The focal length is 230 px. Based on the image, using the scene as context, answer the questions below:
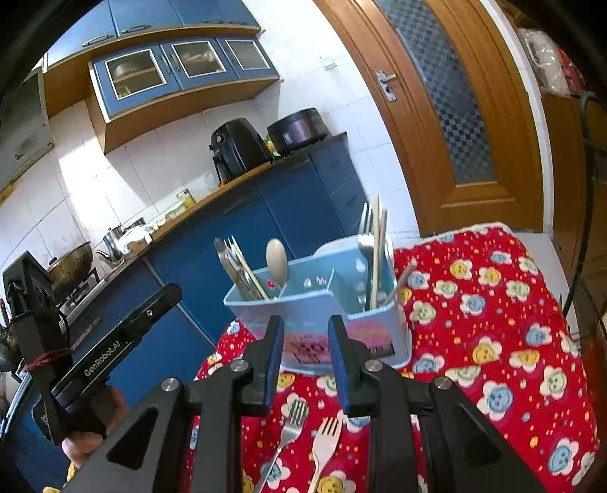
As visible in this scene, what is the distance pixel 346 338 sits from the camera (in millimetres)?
94

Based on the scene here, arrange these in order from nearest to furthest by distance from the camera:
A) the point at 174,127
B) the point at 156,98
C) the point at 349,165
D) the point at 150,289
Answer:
the point at 150,289 → the point at 156,98 → the point at 174,127 → the point at 349,165

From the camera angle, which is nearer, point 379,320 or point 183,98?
point 379,320

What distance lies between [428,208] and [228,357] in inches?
52.18

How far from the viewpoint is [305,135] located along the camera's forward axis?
1.103 m

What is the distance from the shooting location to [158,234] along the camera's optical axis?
0.533 metres

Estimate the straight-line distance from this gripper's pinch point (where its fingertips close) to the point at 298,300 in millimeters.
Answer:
79

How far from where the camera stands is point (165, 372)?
54.9 centimetres

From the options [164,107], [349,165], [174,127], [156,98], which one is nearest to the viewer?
[156,98]

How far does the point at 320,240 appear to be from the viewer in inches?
42.83

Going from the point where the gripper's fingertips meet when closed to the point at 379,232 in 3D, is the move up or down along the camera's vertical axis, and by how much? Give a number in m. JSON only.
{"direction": "up", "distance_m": 0.066}

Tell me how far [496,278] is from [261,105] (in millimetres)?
1712

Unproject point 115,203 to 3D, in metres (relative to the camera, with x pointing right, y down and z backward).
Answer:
(-0.891, -0.283, -0.802)

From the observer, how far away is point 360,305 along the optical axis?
274mm

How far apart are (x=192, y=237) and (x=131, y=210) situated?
56.9 centimetres

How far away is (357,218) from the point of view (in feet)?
4.451

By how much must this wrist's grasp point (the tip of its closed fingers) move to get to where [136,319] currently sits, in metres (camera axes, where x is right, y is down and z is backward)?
(-0.127, 0.005, -0.008)

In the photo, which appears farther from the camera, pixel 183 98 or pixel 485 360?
pixel 183 98

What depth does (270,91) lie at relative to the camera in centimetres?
127.0

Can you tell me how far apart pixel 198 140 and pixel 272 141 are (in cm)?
43.8

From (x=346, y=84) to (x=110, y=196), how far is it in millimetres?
1372

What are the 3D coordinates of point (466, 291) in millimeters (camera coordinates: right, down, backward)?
(232, 40, -274)

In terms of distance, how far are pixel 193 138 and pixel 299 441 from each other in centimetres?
141.3

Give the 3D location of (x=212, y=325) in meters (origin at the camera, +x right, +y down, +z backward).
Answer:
(-0.293, 0.196, -0.681)

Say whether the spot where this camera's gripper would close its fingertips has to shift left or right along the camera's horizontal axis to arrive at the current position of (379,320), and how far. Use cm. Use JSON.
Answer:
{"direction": "right", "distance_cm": 6.8}

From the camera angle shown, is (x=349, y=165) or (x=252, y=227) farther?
(x=349, y=165)

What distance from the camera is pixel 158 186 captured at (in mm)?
964
